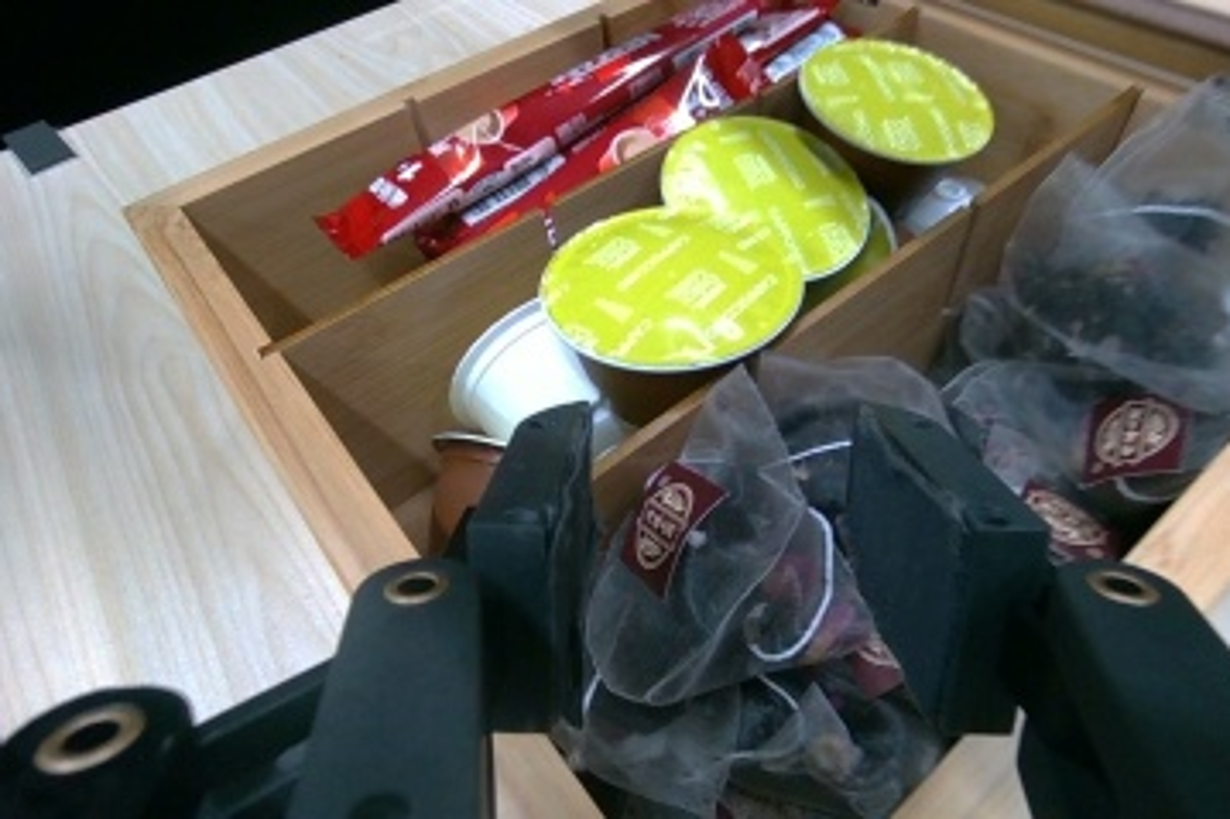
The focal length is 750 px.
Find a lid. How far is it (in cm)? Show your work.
Location: (885, 94)
Edges: (802, 69), (990, 132)
Size in the image = √((990 − 802)² + (132 − 69)²) = 198 px
Actual size ≈ 5.2 cm
Depth = focal length × actual size / size in the image = 750 × 5.2 / 198 = 19.7 cm
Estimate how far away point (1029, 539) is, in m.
0.068
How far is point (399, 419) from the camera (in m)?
0.183
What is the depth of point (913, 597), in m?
0.078
